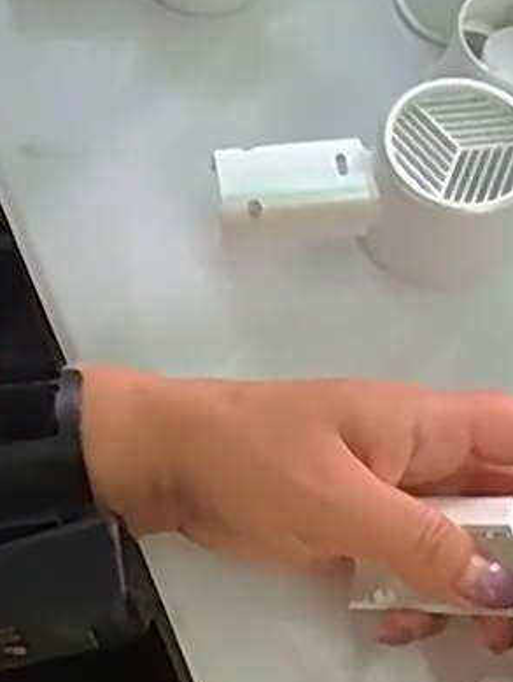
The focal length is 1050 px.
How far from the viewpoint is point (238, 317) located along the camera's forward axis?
391mm

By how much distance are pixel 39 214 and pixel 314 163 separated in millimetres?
108

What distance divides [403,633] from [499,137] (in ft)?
0.561

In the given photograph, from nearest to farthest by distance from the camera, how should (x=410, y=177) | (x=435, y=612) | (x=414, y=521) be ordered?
(x=414, y=521), (x=435, y=612), (x=410, y=177)

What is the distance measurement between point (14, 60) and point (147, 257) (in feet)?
0.359

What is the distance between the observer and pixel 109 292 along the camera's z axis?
0.388 meters

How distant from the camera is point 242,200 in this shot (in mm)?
362

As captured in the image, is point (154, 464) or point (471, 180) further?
point (471, 180)

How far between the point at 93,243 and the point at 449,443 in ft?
0.520

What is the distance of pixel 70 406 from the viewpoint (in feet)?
1.044

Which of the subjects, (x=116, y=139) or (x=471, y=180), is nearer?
(x=471, y=180)

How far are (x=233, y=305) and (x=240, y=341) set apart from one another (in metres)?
0.014

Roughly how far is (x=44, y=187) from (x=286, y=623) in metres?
0.185

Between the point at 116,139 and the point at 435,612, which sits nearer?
the point at 435,612

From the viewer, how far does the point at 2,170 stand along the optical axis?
1.315 feet

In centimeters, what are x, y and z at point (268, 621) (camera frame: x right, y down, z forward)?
(0.4, 9.3, 35.2)

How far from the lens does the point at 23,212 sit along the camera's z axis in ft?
1.297

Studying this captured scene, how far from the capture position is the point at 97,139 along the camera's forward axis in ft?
1.347

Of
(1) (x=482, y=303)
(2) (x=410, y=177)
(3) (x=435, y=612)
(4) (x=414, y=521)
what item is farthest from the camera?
(1) (x=482, y=303)

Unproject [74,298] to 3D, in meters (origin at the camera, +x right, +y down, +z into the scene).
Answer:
(-0.068, -0.016, 0.386)

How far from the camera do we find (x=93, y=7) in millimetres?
442

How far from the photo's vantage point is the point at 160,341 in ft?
1.262

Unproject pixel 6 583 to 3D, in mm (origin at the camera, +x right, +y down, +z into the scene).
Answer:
(-70, 68, 295)
